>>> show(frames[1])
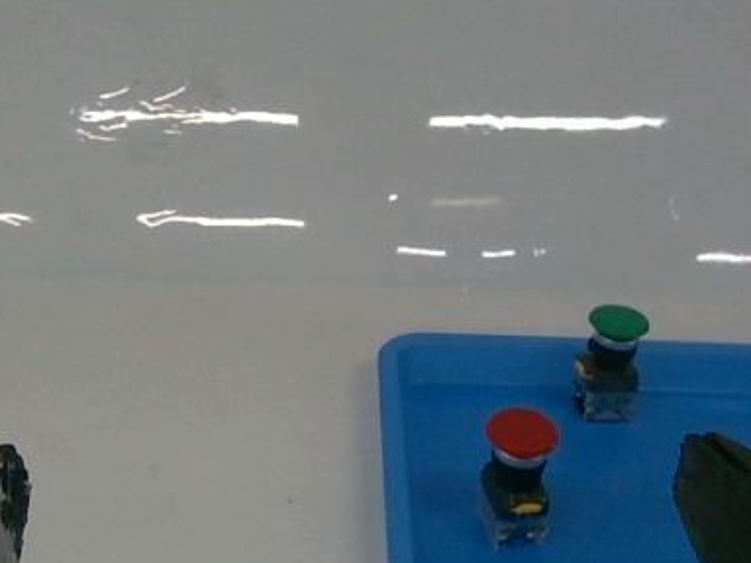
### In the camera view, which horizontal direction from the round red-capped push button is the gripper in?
Left

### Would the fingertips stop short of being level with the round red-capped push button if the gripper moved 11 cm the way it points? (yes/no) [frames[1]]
Yes

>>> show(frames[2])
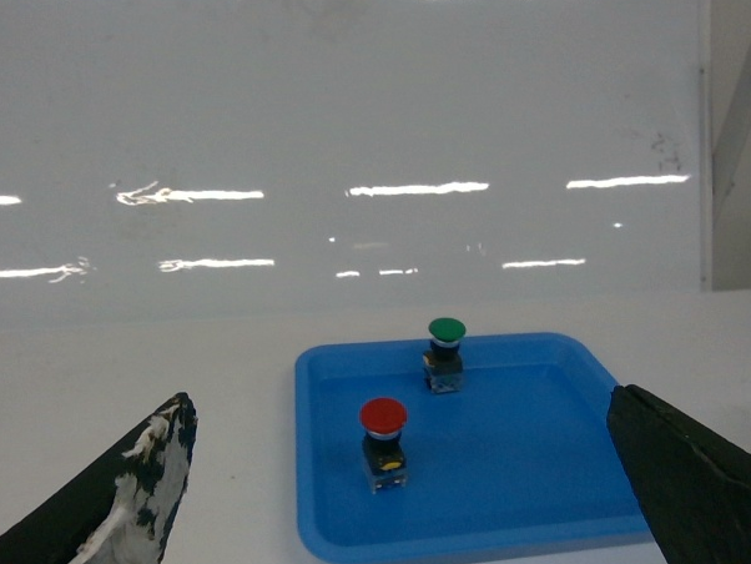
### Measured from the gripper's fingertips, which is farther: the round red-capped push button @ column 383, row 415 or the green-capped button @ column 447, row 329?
The green-capped button

